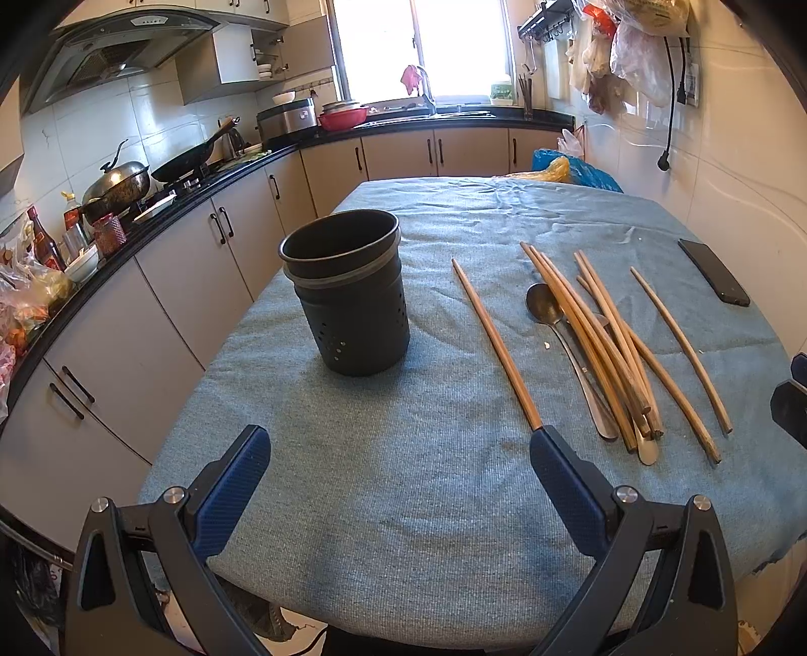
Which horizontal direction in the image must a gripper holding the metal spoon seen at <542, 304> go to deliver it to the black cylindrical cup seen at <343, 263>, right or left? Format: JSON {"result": "left"}
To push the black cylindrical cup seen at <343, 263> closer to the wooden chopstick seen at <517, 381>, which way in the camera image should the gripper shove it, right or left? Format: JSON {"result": "right"}
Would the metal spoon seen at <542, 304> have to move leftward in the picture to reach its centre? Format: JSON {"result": "yes"}
